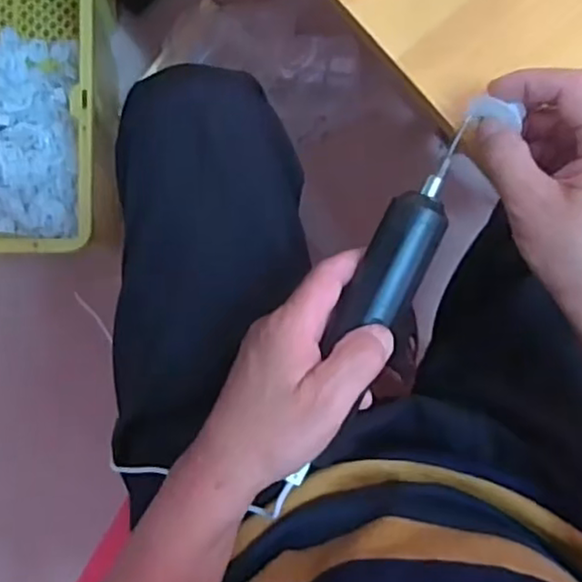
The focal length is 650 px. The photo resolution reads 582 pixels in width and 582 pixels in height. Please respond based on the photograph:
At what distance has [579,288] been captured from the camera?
0.350m

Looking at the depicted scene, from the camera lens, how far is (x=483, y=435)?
0.479 meters

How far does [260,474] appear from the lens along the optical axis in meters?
0.325

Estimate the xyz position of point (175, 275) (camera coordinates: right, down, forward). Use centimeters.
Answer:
(-7.7, -1.1, 42.8)

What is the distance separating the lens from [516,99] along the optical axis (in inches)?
14.32

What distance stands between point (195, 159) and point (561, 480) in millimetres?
327

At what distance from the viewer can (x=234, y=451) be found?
327 millimetres

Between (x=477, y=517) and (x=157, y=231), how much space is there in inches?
11.33

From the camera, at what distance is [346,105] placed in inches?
33.00

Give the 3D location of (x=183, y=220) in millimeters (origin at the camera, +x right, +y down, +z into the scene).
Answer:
(-71, -47, 421)

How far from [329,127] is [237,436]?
593 mm

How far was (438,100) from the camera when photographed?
16.15 inches

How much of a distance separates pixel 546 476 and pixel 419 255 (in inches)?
7.83

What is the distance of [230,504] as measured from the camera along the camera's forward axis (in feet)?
1.075

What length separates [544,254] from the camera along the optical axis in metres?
0.354

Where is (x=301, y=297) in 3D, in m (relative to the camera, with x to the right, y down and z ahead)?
(0.005, 0.003, 0.356)

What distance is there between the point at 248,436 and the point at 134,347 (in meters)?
0.157

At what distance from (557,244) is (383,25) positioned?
17.8cm
